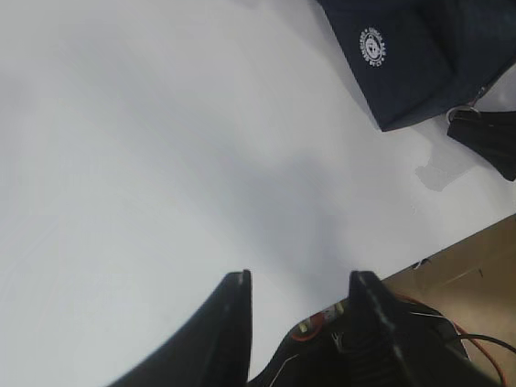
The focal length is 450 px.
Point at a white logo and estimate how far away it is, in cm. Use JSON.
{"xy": [372, 48], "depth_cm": 35.8}
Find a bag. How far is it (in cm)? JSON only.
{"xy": [427, 45], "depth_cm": 30.1}
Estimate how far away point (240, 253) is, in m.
0.384
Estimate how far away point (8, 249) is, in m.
0.358
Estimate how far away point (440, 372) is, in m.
0.073
